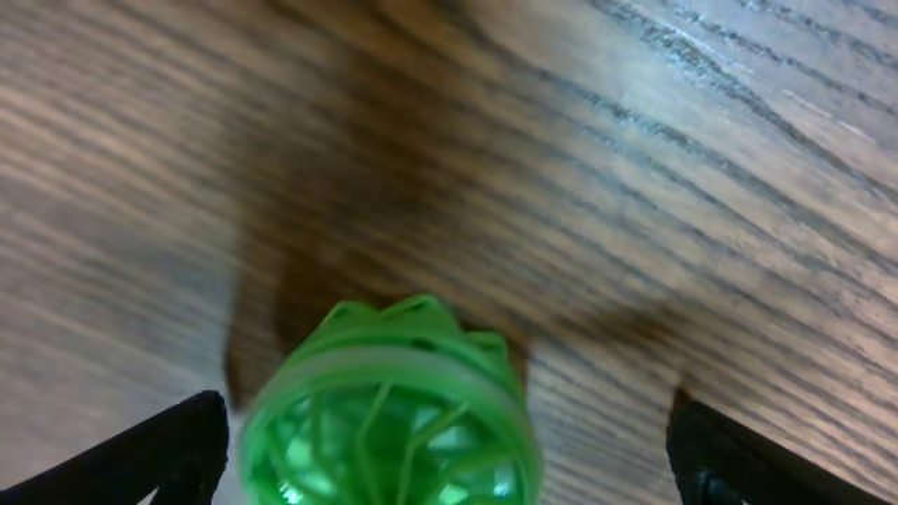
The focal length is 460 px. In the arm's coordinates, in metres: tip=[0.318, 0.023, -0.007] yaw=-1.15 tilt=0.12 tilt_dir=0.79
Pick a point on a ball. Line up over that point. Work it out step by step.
Ball: pixel (390, 407)
Spot straight below the gripper: (446, 415)
Error right in the picture ≈ -0.007 m
Error up in the picture ≈ 0.018 m
Picture right, in the arm's axes = (cos(yaw), sin(yaw)) = (cos(-1.15), sin(-1.15)) = (0.408, -0.913)
Picture up, in the arm's axes = (-sin(yaw), cos(yaw)) = (0.913, 0.408)
Move = error right × picture right + error up × picture up = -0.007 × (0.408, -0.913) + 0.018 × (0.913, 0.408) = (0.014, 0.014) m
Target = tip + move = (0.318, 0.023) + (0.014, 0.014) = (0.332, 0.037) m
Distance to move = √(0.014² + 0.014²) = 0.01980 m
Already lined up (within 0.02 m)? 0.01980 < 0.02, so yes
